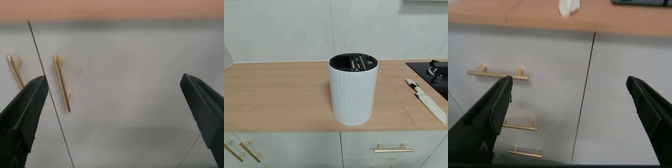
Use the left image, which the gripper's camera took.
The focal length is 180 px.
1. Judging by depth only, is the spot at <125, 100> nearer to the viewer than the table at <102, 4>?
No
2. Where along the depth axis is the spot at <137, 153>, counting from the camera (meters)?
0.631 meters
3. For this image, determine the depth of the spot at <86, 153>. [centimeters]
61.1 centimeters
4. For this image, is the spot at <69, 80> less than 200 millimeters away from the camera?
No
